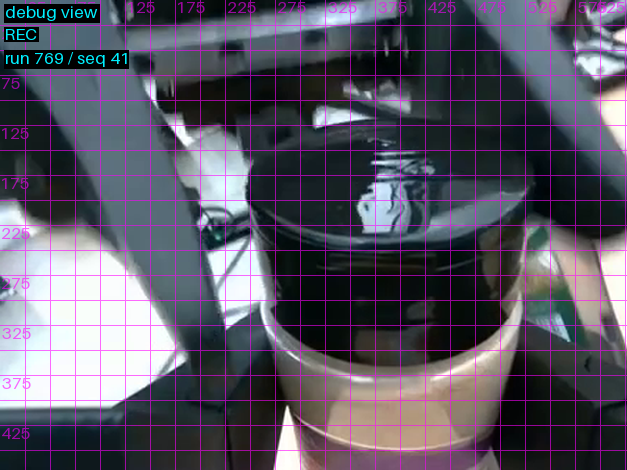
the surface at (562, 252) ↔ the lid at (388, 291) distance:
0.210 m
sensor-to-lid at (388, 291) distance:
0.061 m
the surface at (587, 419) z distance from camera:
0.059 m
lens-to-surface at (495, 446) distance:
0.084 m
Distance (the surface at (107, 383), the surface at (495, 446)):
2.893 m
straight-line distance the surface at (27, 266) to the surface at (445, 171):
6.219 m
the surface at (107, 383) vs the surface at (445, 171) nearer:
the surface at (445, 171)
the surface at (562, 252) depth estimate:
0.234 m
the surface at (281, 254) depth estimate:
0.065 m
